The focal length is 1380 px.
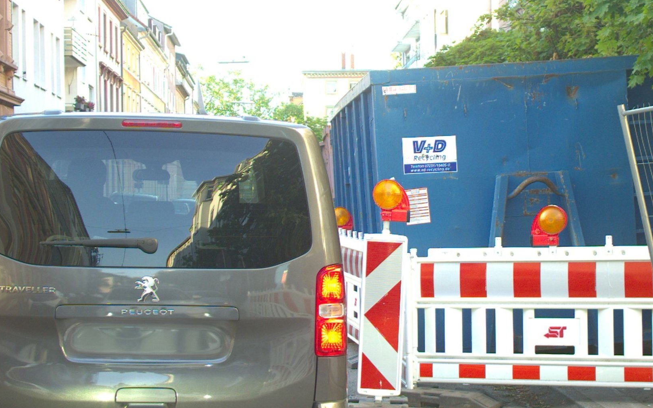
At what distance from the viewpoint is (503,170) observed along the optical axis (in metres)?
11.3

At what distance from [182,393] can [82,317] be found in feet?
1.74

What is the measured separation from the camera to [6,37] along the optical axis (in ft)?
116

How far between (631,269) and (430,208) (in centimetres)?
220

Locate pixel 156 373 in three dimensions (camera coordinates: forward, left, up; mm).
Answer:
(5839, 720, -710)

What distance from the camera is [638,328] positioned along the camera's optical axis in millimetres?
11394

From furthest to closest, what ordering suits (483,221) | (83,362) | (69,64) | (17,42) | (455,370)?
(69,64)
(17,42)
(483,221)
(455,370)
(83,362)

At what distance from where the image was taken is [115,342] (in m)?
5.87

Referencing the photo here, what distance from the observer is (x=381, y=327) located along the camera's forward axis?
9358mm

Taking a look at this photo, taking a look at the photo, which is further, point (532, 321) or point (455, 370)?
point (532, 321)

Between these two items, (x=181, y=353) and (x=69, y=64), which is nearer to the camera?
(x=181, y=353)

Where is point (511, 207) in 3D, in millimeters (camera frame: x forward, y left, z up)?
(10964, -1473, -29)

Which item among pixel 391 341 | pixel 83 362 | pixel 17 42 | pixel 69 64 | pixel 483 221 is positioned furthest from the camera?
pixel 69 64

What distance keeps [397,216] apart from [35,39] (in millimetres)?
31300

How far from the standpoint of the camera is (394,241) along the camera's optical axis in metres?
11.3

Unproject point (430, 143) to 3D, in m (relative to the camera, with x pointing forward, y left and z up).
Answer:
(11.34, -0.86, 0.49)

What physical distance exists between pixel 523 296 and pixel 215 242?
14.7 feet

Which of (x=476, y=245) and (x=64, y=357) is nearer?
(x=64, y=357)

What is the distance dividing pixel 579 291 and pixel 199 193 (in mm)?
4487

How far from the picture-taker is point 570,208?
11.4 meters

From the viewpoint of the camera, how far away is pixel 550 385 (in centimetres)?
975

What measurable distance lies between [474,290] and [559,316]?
1.76 m

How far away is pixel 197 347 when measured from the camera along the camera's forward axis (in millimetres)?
5885
